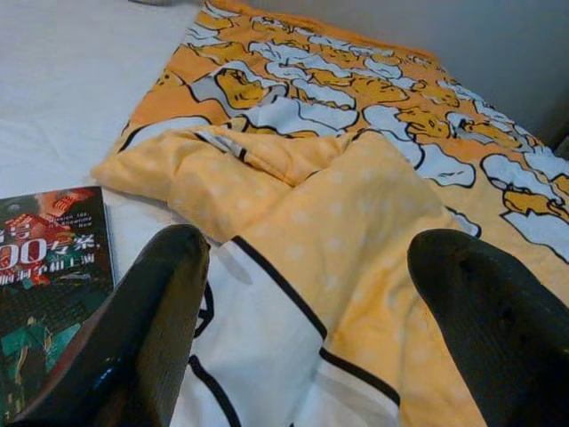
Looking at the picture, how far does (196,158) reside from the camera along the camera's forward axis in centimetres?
34.6

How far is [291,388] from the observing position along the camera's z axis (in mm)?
211

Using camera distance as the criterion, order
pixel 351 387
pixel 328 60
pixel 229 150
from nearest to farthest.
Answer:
1. pixel 351 387
2. pixel 229 150
3. pixel 328 60

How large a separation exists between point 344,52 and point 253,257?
0.93 m

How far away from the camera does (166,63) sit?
0.67 meters

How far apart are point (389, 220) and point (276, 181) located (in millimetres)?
126

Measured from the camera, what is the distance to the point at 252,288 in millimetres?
229

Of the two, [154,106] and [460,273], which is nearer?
[460,273]

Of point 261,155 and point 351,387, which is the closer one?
point 351,387

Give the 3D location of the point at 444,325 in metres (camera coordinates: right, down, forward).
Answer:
(0.041, 0.028, 0.089)

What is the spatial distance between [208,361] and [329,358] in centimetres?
7.8

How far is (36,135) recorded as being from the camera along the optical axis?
418 millimetres

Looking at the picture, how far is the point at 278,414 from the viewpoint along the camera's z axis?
0.674ft

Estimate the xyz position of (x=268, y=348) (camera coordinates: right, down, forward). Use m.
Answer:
(-0.007, 0.080, 0.213)

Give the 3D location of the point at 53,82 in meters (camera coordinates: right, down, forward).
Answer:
(-0.334, -0.193, 0.526)

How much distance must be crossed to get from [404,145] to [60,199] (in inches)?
19.25

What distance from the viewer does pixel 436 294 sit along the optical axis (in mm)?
91

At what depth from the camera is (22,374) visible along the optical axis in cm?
21.5

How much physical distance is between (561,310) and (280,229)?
19.3 centimetres

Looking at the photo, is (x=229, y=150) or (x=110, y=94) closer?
(x=229, y=150)

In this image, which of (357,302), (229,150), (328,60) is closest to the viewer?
(357,302)

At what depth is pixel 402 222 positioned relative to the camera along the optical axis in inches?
11.97

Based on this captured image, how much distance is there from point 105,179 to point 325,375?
28.5 centimetres
